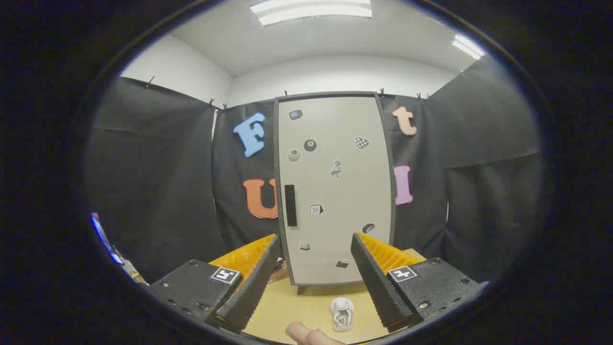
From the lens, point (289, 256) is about 50 cm away.
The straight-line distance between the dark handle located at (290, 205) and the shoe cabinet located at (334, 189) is 15 cm.
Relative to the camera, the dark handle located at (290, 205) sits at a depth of 48 cm.
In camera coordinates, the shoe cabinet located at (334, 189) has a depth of 48 cm.
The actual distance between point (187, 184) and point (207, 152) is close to 38 cm.
